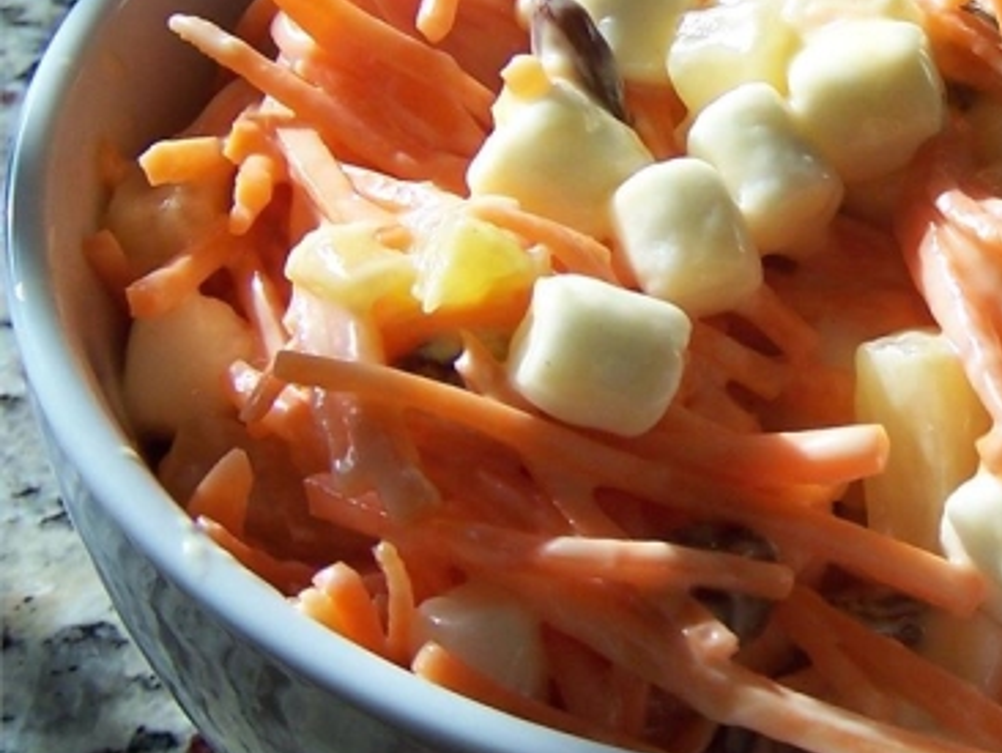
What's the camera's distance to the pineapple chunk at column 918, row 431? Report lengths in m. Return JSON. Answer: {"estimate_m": 0.255}
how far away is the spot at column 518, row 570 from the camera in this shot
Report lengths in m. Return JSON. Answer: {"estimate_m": 0.245}
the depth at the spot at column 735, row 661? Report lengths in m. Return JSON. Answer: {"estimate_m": 0.246}
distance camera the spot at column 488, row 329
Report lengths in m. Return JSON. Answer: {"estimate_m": 0.256}
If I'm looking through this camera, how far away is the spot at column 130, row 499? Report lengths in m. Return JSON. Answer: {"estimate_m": 0.241}
